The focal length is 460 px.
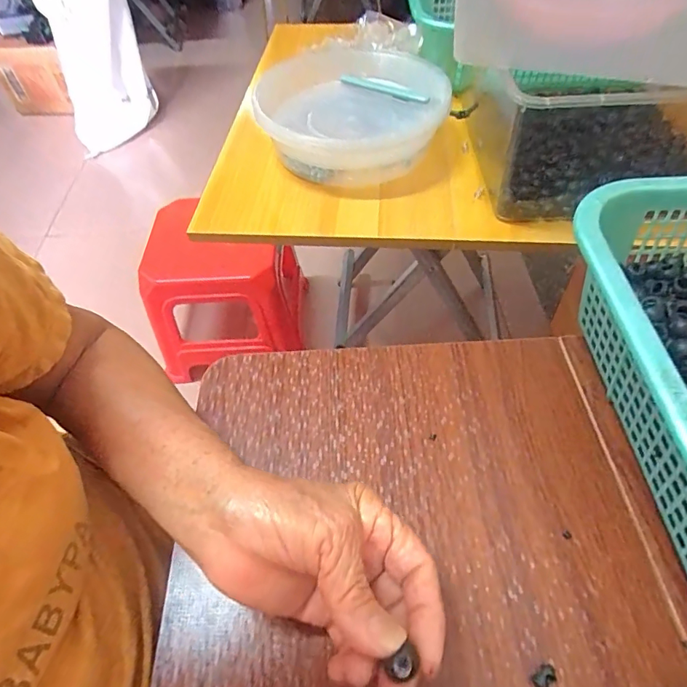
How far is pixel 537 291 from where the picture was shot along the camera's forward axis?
119.6 cm

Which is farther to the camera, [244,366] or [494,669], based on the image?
[244,366]

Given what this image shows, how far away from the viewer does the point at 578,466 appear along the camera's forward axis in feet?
1.02

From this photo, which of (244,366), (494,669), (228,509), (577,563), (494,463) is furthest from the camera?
(244,366)

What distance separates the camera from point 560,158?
1.753 feet

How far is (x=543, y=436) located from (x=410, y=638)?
175 millimetres

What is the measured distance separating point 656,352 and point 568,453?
0.340ft

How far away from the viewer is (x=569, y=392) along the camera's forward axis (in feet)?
1.11

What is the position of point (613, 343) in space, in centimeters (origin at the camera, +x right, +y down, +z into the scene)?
(17.8, 0.0, 30.7)

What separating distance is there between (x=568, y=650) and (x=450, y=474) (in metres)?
0.11

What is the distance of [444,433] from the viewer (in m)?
0.33

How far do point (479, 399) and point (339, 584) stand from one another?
18.2 centimetres

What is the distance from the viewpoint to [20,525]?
0.22m

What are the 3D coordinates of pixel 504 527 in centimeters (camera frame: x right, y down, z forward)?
(10.0, 11.5, 28.9)

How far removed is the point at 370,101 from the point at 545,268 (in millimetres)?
730

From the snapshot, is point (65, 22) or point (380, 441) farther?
point (65, 22)

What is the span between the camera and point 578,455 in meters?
0.31

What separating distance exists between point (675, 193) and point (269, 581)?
365 mm

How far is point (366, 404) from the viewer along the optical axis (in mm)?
346

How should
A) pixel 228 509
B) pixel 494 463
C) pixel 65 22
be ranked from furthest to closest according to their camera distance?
pixel 65 22, pixel 494 463, pixel 228 509

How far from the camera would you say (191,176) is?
5.705ft

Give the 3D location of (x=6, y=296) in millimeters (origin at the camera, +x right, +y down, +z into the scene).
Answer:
(-177, -25, 244)

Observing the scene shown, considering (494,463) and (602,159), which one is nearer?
(494,463)
